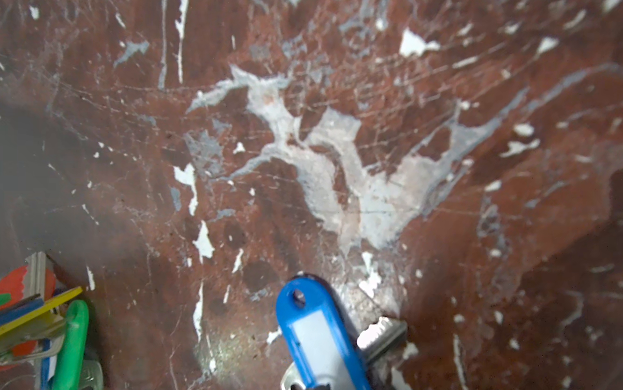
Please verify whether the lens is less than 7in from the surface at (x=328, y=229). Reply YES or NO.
YES
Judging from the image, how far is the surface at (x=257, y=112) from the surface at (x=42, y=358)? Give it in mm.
154mm
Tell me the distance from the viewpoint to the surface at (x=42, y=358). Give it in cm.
15.9cm
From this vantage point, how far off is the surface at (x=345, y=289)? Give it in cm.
9.4cm
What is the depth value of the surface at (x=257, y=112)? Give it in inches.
4.1in
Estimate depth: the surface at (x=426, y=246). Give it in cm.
8.0cm
